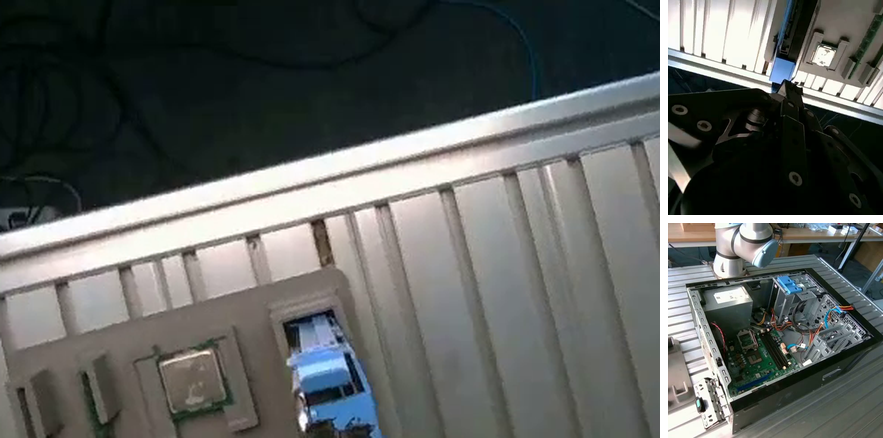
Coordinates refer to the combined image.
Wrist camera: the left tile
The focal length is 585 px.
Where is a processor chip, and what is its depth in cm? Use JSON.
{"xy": [195, 378], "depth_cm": 32.8}
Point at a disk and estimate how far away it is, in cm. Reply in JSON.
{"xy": [322, 372], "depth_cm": 18.7}
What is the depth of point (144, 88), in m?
1.184
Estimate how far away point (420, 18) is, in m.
1.173
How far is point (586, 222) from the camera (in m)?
0.349
